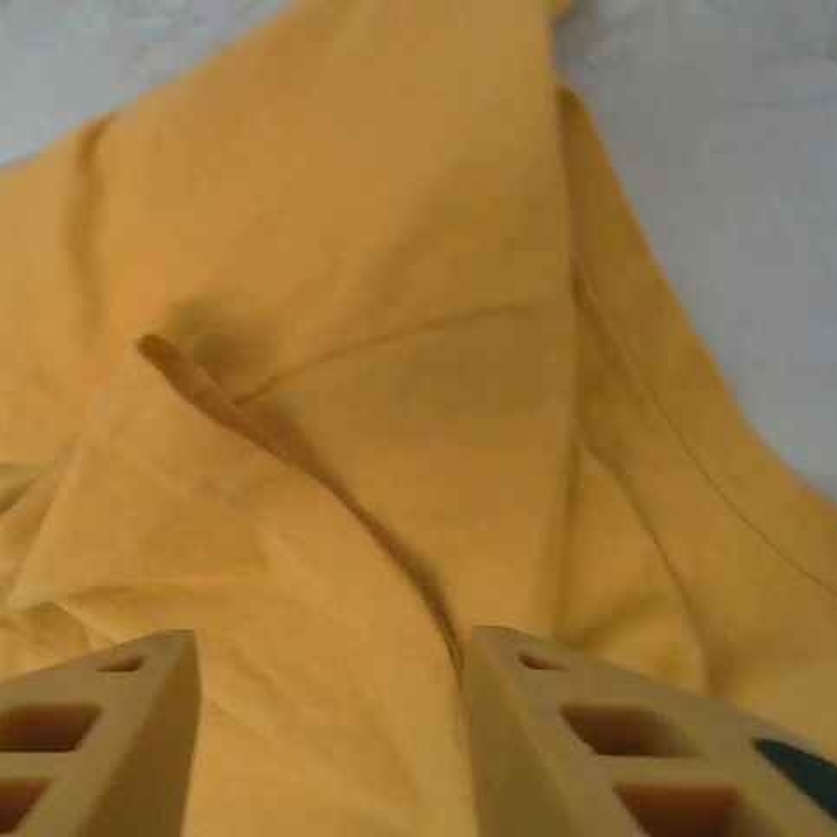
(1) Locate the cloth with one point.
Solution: (299, 262)
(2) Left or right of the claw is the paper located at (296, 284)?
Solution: can't see any paper
